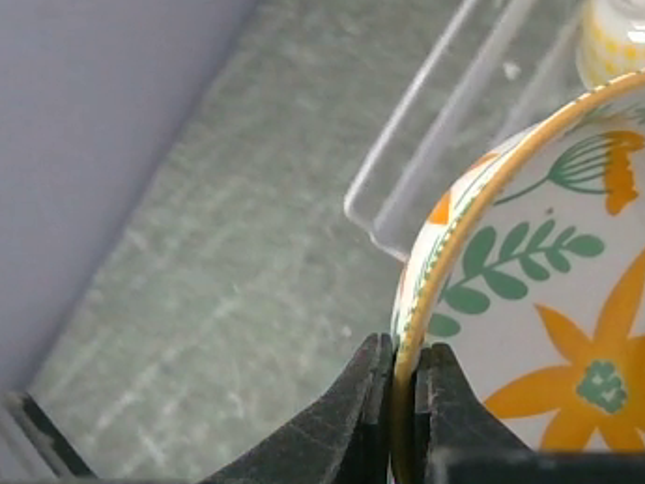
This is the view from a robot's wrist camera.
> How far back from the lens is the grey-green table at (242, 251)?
62.7 centimeters.
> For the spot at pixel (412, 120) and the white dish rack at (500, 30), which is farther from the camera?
The spot at pixel (412, 120).
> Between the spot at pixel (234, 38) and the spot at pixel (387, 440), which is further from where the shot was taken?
The spot at pixel (234, 38).
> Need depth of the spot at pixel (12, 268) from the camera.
72.8 centimeters.
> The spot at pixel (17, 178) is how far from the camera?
70.3 centimeters.
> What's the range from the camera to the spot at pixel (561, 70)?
49.3 centimeters.
